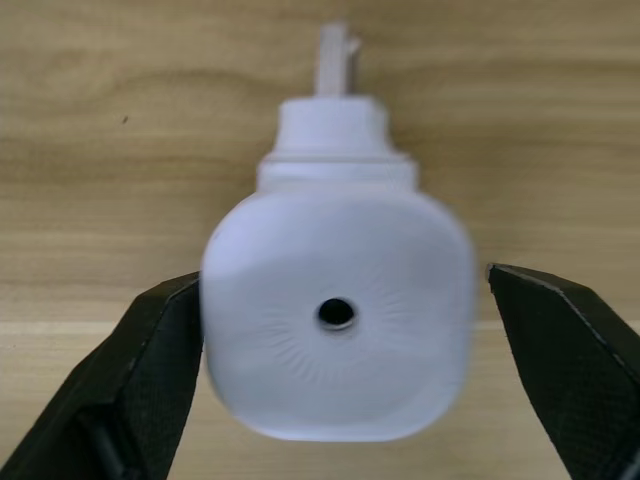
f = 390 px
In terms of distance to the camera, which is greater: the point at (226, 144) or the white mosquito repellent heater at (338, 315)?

the point at (226, 144)

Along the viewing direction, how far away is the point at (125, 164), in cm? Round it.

about 11 centimeters

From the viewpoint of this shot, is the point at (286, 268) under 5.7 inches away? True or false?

true

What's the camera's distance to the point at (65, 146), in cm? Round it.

about 10 centimeters

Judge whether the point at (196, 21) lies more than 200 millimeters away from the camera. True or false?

false

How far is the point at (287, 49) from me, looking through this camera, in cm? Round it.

about 10 centimeters

